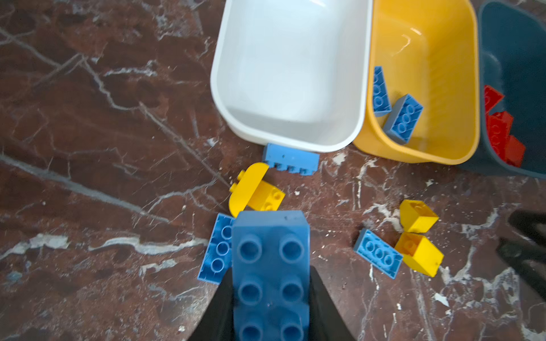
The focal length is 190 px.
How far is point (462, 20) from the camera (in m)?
0.28
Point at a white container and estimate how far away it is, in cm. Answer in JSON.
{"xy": [289, 76], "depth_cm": 26.7}
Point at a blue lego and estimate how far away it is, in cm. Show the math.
Position in the image: (270, 240)
Opposite edges: (232, 275), (309, 275)
Apparent size = 309 - 232 = 77 px
Real size ≈ 2.9 cm
Depth = focal length × real size / apparent size = 190 × 2.9 / 77 = 7.2 cm
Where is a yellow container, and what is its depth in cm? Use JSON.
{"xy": [423, 32], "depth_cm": 31.8}
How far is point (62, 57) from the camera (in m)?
0.21
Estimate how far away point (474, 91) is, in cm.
25.2
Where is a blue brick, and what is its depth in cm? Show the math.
Position in the image: (293, 160)
Opposite edges: (263, 154), (318, 166)
Apparent size = √((318 - 263)² + (166 - 154)²) = 56 px
Real size ≈ 6.6 cm
Depth = focal length × real size / apparent size = 190 × 6.6 / 56 = 22.4 cm
